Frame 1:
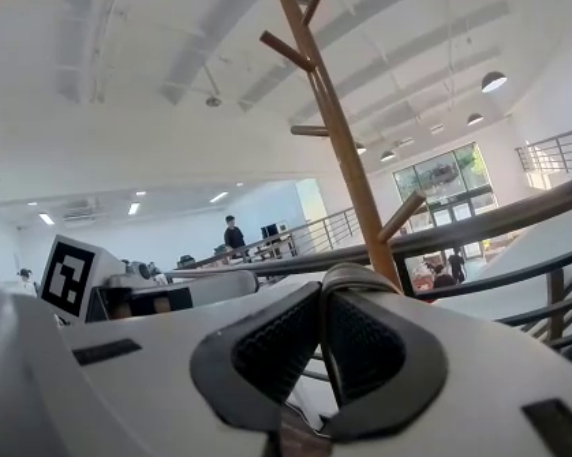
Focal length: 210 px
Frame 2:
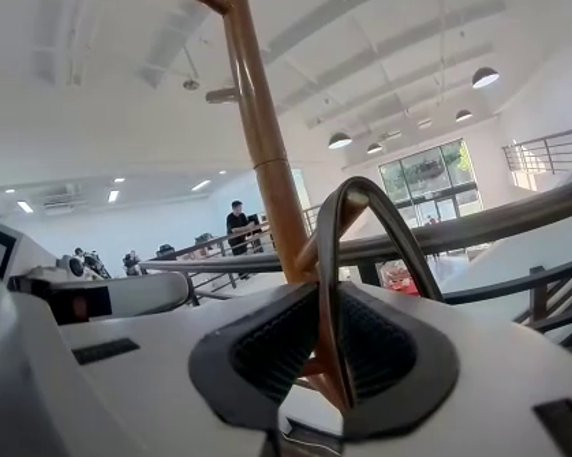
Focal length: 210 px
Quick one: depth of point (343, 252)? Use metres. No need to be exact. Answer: Depth: 0.7 m.
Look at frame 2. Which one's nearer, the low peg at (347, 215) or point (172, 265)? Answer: The low peg at (347, 215) is the nearer one.
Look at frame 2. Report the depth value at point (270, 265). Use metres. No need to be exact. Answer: Looks like 0.9 m.
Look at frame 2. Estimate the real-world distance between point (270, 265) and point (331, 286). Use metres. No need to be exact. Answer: That's roughly 0.8 m.
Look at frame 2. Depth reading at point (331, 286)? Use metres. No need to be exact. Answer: 0.1 m, roughly.
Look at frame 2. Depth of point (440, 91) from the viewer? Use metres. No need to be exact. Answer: It's about 3.6 m away.
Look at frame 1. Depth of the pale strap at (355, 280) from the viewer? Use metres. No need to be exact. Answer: That's 0.1 m.
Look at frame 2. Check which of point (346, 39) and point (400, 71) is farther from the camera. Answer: It's point (400, 71).
